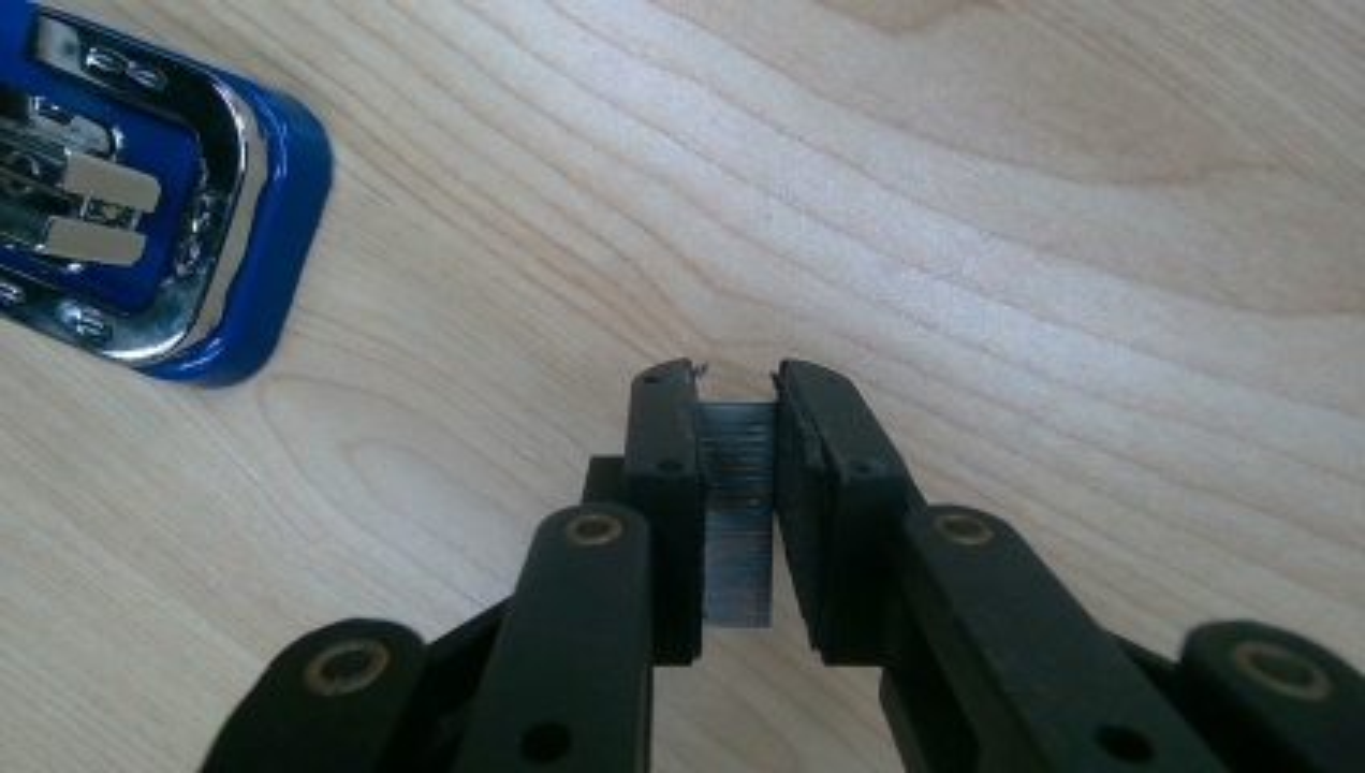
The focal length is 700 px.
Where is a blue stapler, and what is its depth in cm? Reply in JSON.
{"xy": [169, 159], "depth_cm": 11.9}
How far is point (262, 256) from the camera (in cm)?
12.4
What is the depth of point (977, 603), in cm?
6.0
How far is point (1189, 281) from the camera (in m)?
0.118
